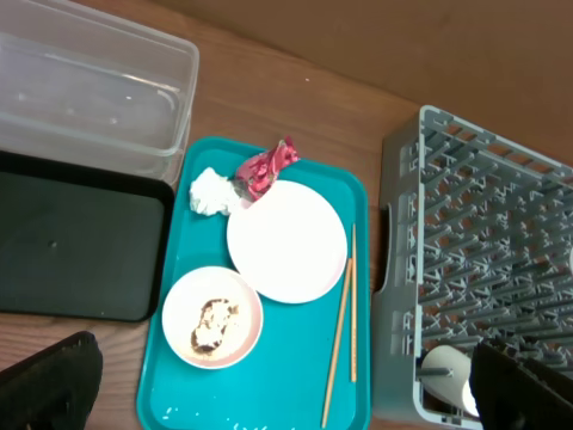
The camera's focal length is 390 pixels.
Question: Say the teal tray near (x=260, y=394) slides left. Does it end up farther from the gripper?
A) Yes B) No
Answer: A) Yes

Question: Work out the camera-relative left/right, up/down and forward/back move that takes the white bowl near (x=213, y=282) to the spot where the teal tray near (x=260, y=394) is.
A) 6 cm right; 14 cm up; 0 cm forward B) 6 cm left; 14 cm up; 0 cm forward C) 6 cm left; 14 cm down; 0 cm forward D) 6 cm right; 14 cm down; 0 cm forward
Answer: D) 6 cm right; 14 cm down; 0 cm forward

